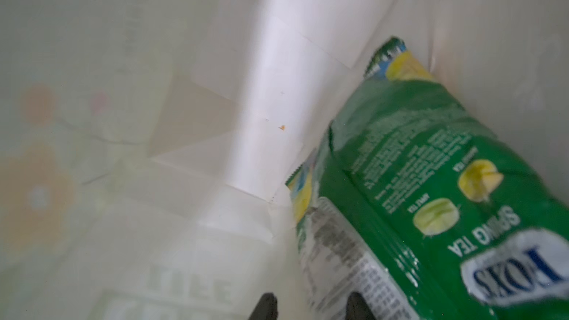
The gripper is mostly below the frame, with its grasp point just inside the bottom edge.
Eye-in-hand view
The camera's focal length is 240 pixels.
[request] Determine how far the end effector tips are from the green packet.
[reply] 2.6 inches
